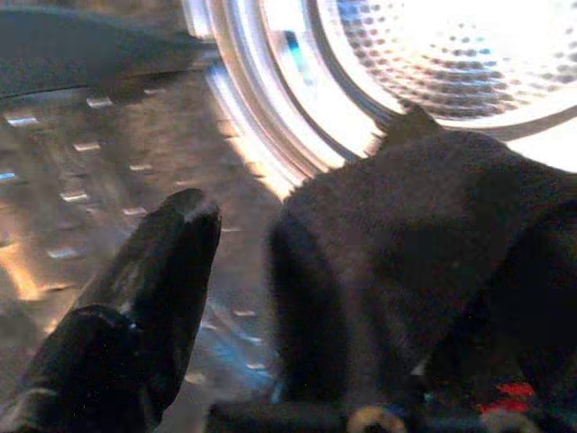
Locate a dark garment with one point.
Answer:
(432, 244)

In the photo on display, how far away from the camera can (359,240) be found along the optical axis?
85 millimetres

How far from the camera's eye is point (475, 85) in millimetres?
395

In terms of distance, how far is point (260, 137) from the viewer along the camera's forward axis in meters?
0.455

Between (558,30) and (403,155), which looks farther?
(558,30)

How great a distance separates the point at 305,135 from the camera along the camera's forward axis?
0.464 metres

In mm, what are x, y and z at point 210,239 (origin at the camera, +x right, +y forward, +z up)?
(-19, 90, -7)

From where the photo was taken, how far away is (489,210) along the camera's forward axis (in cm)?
7.5

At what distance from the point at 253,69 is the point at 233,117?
6.3cm

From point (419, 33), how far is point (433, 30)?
1.4cm

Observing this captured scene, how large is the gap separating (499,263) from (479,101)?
388mm

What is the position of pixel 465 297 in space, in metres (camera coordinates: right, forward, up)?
(0.037, 0.076, -0.018)

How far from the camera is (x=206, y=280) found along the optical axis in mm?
86

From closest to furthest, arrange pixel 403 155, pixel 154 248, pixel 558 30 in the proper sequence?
pixel 154 248 → pixel 403 155 → pixel 558 30

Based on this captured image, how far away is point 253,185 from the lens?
0.435 meters

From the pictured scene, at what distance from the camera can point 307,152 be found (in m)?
0.464

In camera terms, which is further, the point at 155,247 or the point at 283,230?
the point at 283,230
